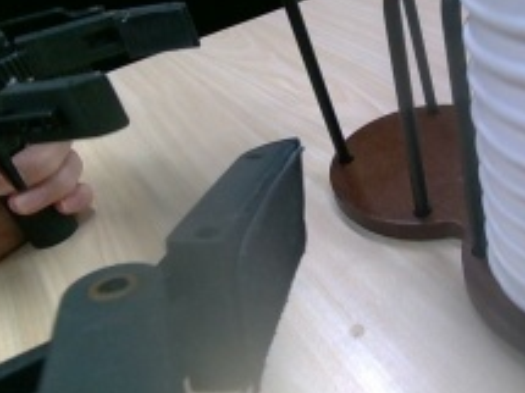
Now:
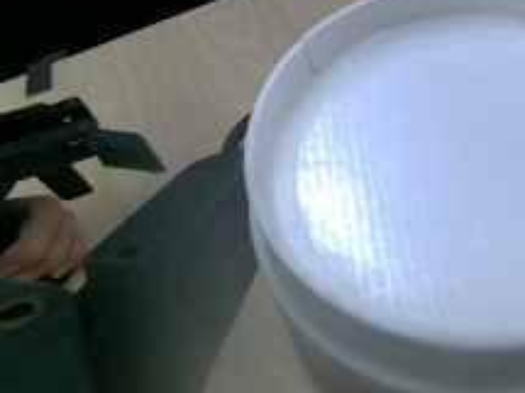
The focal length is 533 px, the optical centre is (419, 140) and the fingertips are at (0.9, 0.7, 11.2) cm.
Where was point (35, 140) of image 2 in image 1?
[58, 28]
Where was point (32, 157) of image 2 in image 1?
[55, 47]
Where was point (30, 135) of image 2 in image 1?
[53, 26]
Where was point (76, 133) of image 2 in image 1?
[104, 18]
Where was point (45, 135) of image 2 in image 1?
[69, 24]
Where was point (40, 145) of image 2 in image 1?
[64, 29]
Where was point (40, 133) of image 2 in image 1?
[63, 24]
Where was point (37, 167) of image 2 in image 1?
[59, 62]
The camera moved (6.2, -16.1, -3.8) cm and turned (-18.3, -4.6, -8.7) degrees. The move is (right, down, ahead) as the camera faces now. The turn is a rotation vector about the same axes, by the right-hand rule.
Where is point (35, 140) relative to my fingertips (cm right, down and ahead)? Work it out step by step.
Same point in image 1: (58, 28)
Lens distortion: small
Corrected for the turn = (58, 28) rotated by (18.3, 4.6, 8.7) degrees = (107, -216)
Shift in y = -216 - 140 = -356 px
Pixels from centre = -216 - 140 = -356 px
Depth = (focal length * move down - pixels from centre * move ahead) / shift = (533 * (-16.1) - (-356) * (-3.8)) / (-356) = (-8581.3 - 1352.8) / (-356) = -9934.1 / (-356) = 27.9 cm
Right of the camera: about -20.3 cm
Down from the camera: about 0.0 cm
Offset = (right, down, depth) - fingertips = (-20.3, 0.0, 27.9) - (0.9, 0.7, 11.2) = (-21.2, -0.7, 16.7) cm
Would closing now pinch that exact spot? no
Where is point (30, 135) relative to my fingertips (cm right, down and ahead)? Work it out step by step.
Same point in image 1: (53, 26)
Lens distortion: small
Corrected for the turn = (53, 26) rotated by (18.3, 4.6, 8.7) degrees = (102, -220)
Shift in y = -220 - 135 = -355 px
Pixels from centre = -220 - 140 = -360 px
Depth = (focal length * move down - pixels from centre * move ahead) / shift = (533 * (-16.1) - (-360) * (-3.8)) / (-355) = (-8581.3 - 1368) / (-355) = -9949.3 / (-355) = 28.0 cm
Right of the camera: about -20.7 cm
Down from the camera: about -0.3 cm
Offset = (right, down, depth) - fingertips = (-20.7, -0.3, 28.0) - (0.9, 0.7, 11.2) = (-21.6, -1.0, 16.8) cm
Would closing now pinch that exact spot? no
